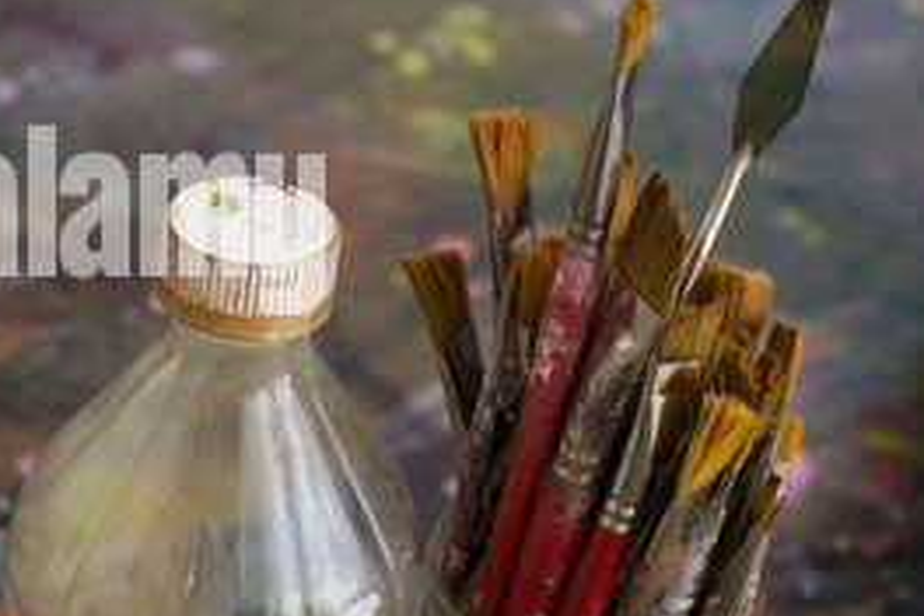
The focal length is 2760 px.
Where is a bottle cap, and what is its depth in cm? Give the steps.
Position in the image: (250, 260)
Endpoints: (169, 250), (337, 271)
Span in the image = sqrt((337 - 169)**2 + (271 - 250)**2) = 169 px
Physical span ~ 3.5 cm
Distance from the camera = focal length * physical span / span in the image = 2760 * 3.5 / 169 = 57.2 cm
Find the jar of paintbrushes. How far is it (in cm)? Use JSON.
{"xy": [610, 442], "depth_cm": 56.5}
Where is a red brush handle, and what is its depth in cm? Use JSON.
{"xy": [572, 477], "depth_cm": 56.8}
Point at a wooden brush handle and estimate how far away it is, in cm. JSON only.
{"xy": [537, 421], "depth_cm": 57.3}
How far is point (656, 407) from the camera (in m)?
0.56
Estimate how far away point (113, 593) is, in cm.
59.6
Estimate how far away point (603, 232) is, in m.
0.56
